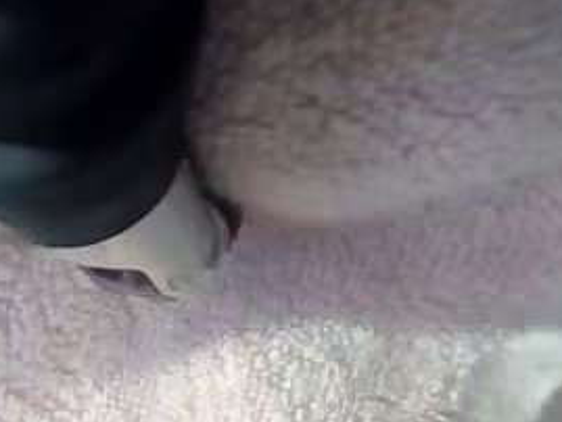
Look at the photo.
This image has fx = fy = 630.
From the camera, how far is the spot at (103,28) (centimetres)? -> 6.6 cm
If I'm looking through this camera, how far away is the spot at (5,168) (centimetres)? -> 7.2 cm
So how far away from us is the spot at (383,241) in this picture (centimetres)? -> 12.3 cm
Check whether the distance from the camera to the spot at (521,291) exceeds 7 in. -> No
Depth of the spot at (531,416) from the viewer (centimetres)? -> 14.1 cm
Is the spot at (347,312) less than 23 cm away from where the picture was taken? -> Yes
